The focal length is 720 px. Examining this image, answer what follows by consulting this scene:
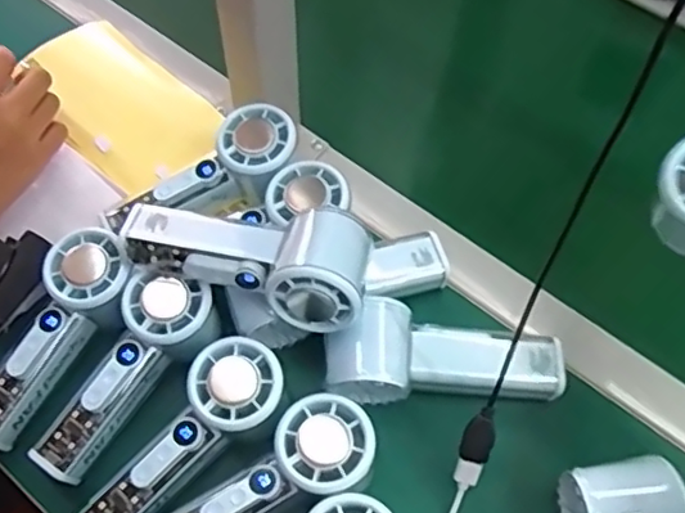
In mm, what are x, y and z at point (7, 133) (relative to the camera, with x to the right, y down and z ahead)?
(-235, -87, 494)

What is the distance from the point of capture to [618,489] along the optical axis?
41.0cm

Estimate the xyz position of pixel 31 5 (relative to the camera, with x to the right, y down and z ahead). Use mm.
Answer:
(-367, -295, 839)

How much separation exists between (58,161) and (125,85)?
0.481ft

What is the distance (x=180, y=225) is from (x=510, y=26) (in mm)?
550

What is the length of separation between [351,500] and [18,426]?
0.738 feet

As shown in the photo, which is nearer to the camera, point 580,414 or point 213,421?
point 213,421

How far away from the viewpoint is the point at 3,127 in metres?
0.491

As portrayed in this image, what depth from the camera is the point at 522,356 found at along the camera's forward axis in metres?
0.467

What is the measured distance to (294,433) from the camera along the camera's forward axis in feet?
1.350

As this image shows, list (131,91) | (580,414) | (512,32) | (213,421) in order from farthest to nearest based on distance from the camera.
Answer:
(512,32) → (131,91) → (580,414) → (213,421)

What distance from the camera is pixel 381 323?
45.1 centimetres

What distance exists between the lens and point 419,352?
0.458m

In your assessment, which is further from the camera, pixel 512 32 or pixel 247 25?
pixel 512 32

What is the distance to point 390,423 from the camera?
475 millimetres

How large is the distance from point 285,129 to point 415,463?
0.806 feet

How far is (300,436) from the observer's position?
41.0cm

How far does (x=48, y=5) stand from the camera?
85.6cm

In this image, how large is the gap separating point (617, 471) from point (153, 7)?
171.5cm

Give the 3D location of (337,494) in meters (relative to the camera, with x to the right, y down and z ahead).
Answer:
(-0.003, 0.133, 0.396)

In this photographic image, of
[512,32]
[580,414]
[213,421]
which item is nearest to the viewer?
[213,421]

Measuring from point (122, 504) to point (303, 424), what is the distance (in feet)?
0.386

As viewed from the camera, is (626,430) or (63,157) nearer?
(626,430)
